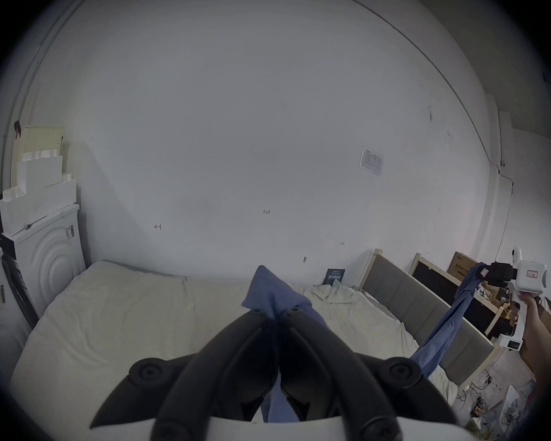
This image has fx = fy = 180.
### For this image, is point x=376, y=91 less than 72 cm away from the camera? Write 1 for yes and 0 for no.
0

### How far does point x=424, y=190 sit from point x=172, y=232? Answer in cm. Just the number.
217.3

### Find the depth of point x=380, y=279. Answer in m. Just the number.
1.130

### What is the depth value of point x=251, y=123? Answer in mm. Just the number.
886

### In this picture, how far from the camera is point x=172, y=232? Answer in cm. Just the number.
94.5

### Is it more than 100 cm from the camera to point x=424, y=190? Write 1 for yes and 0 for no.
1

